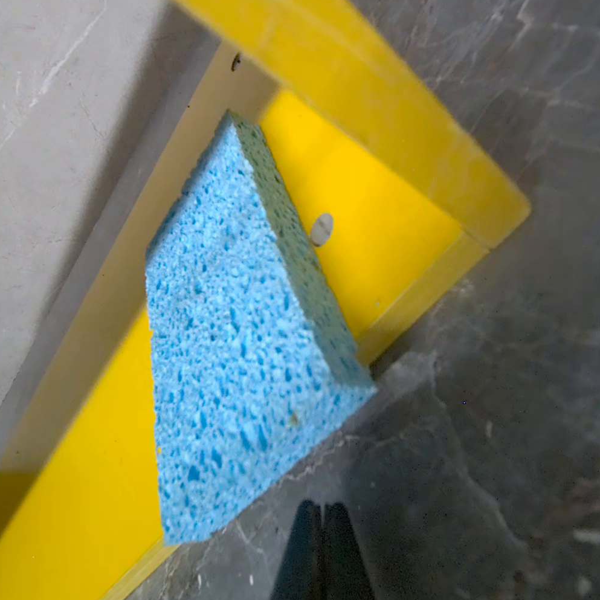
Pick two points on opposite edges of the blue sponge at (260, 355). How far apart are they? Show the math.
True size ~ 11.4 cm
Endpoints: (246, 122), (269, 485)
Size in the image = sqrt((269 - 246)**2 + (485 - 122)**2) = 364 px
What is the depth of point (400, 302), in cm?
9.5
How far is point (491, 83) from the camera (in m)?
0.103
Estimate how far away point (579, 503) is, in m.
0.069
